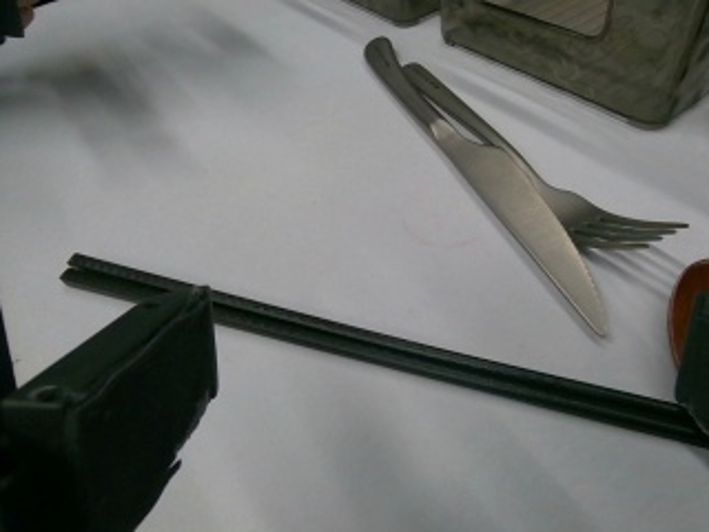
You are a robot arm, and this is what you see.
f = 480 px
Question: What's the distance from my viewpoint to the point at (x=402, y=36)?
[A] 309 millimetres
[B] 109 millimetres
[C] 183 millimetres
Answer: [A]

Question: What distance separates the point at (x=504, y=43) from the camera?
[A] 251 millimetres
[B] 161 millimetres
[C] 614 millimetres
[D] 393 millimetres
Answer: [A]

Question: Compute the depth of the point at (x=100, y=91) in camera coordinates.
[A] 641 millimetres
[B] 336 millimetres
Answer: [B]

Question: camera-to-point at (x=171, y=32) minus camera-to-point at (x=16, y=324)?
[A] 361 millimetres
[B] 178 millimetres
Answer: [B]

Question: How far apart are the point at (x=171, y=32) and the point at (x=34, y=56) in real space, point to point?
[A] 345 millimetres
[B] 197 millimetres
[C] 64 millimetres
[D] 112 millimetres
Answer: [D]

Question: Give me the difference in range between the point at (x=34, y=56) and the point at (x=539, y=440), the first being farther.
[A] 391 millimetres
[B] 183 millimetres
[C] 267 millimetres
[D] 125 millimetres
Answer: [C]

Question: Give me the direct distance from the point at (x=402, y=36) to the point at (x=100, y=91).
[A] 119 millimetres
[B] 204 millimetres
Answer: [B]

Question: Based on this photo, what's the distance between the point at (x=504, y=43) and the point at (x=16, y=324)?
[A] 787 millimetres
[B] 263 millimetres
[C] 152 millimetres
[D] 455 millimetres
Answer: [B]

